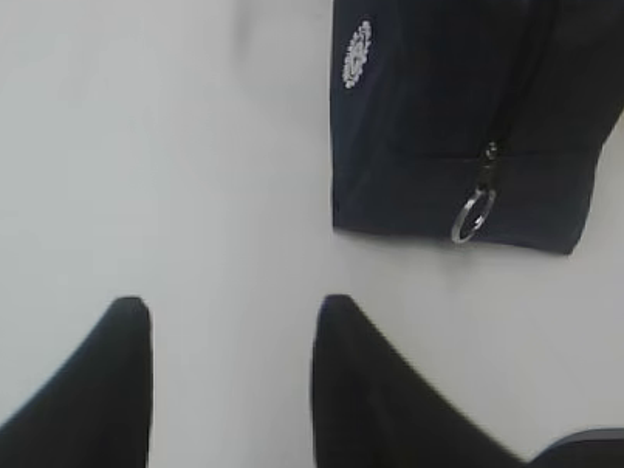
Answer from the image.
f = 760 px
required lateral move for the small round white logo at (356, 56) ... Right
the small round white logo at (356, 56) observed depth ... 39.9 centimetres
